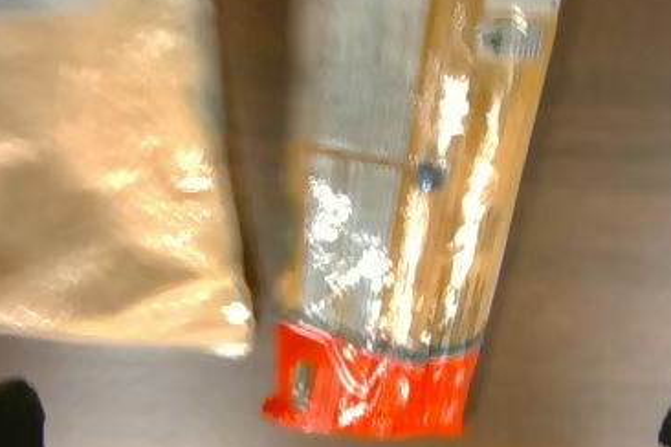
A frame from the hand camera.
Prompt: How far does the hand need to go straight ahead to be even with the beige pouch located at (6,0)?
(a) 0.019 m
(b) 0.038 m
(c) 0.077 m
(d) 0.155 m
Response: d

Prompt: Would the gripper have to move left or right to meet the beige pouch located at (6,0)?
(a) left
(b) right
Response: a

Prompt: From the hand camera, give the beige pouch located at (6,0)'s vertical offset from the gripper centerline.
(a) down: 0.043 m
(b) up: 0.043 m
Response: b

